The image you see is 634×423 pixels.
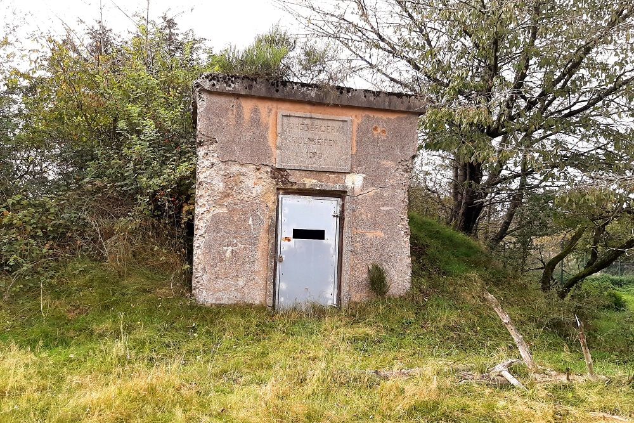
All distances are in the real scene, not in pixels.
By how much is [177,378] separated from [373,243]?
3686mm

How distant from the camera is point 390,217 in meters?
7.38

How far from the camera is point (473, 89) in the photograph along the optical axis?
9.00m

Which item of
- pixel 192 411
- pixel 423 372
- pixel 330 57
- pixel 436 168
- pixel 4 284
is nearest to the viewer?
pixel 192 411

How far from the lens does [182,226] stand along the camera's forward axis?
25.1 ft

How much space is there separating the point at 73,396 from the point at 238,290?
2914mm

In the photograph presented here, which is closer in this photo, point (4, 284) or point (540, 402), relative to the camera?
point (540, 402)

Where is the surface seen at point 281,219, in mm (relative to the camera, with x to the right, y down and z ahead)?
(-516, 119, 6988)

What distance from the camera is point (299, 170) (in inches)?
278

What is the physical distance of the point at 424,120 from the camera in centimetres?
821

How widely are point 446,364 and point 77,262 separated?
207 inches

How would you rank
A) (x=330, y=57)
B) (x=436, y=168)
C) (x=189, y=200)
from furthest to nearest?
1. (x=436, y=168)
2. (x=330, y=57)
3. (x=189, y=200)

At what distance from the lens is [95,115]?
9.09 metres

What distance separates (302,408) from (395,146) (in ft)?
15.2

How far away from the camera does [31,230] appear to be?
711 centimetres

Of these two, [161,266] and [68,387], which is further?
[161,266]

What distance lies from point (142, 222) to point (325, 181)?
114 inches

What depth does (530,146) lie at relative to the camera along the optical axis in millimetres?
8664

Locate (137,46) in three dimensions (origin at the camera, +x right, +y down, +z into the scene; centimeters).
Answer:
(-384, -352, 1035)

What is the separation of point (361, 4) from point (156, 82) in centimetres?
437

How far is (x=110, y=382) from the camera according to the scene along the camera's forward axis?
4.28 m

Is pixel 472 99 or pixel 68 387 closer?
pixel 68 387

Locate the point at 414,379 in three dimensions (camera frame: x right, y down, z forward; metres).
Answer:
(0.91, 1.58, 4.55)
